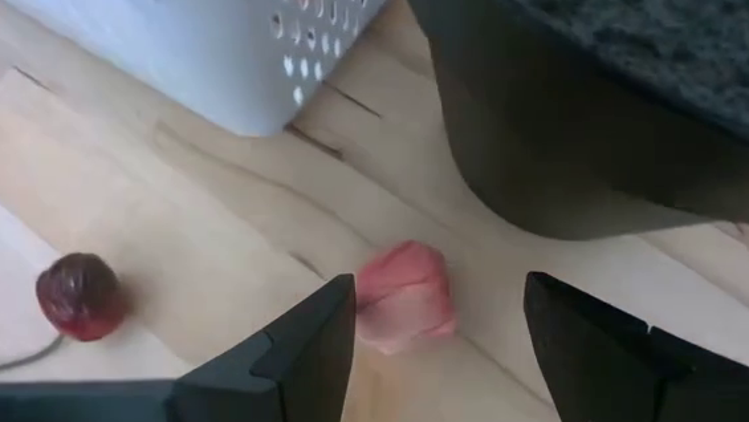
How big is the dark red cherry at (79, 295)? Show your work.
True size ≈ 2.5 cm
Endpoints: (58, 259), (104, 336)
Size in pixels = √((104 - 58)² + (336 - 259)²) = 90 px
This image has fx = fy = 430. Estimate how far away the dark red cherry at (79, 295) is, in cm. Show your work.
Distance = focal length · true size / size in pixels = 430 · 2.5 / 90 = 11.9 cm
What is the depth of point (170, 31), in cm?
10.1
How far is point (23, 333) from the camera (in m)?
0.13
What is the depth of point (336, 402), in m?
0.09
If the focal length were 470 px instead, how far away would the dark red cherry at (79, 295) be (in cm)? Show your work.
Distance = focal length · true size / size in pixels = 470 · 2.5 / 90 = 13.1 cm
